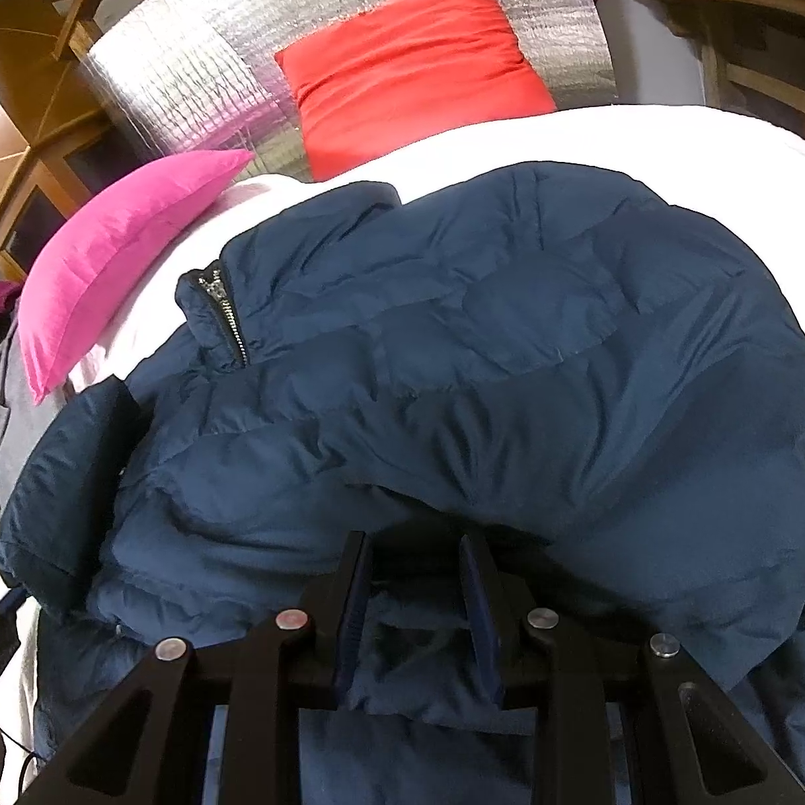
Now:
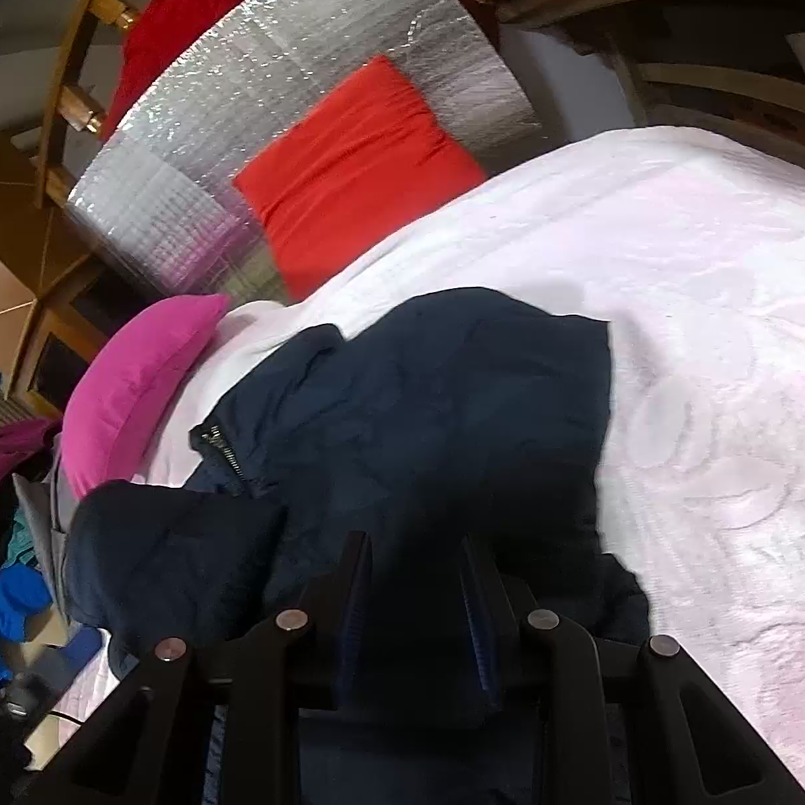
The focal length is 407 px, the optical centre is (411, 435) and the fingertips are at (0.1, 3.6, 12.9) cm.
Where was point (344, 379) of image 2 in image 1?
[419, 230]
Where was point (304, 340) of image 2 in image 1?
[358, 188]
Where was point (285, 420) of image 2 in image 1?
[319, 271]
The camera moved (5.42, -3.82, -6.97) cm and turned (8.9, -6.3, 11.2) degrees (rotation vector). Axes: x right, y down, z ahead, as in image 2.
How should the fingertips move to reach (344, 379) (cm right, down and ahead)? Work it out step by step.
Same point in image 1: (419, 230)
Lens distortion: large, but it mostly cancels out here
Corrected for the turn = (419, 230) rotated by (-8.9, 6.3, -11.2) degrees = (430, 301)
Shift in x = 430 − 344 = 86 px
Pixels from centre = 430 − 411 = 19 px
Depth = (focal length × move right − pixels from centre × move ahead) ÷ shift = (407 × 5.42 − 19 × (-6.97)) ÷ 86 = (2205.94 − (-132.43)) ÷ 86 = 2338.37 ÷ 86 = 27.2 cm
Right of the camera = (x − centre x) × depth ÷ focal length = (344 − 411) × 27.2 ÷ 407 = -4.5 cm
Down from the camera = (y − centre y) × depth ÷ focal length = (379 − 435) × 27.2 ÷ 407 = -3.7 cm
Offset = (right, down, depth) − fingertips = (-4.5, -3.7, 27.2) − (0.1, 3.6, 12.9) = (-4.6, -7.3, 14.3) cm
Between the fingers? no
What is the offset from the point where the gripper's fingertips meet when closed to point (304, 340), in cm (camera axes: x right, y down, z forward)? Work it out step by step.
Same point in image 1: (358, 188)
Lens distortion: too large to triangulate
Estimated depth ≈ 33.2 cm
Right of the camera ≈ -9.1 cm
Down from the camera ≈ -8.2 cm
Offset = (right, down, depth) − fingertips = (-9.1, -8.2, 33.2) − (0.1, 3.6, 12.9) = (-9.2, -11.8, 20.3) cm
Between the fingers? no
